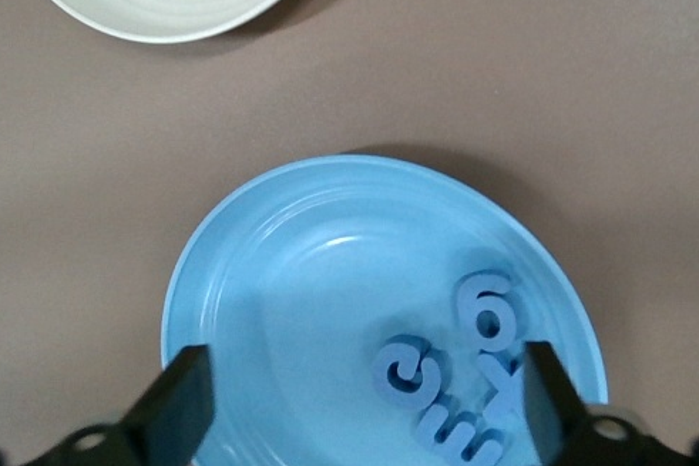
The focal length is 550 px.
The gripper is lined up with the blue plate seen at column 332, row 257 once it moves 0.8 inches left and 0.1 inches up.
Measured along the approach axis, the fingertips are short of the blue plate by 3.3 inches.
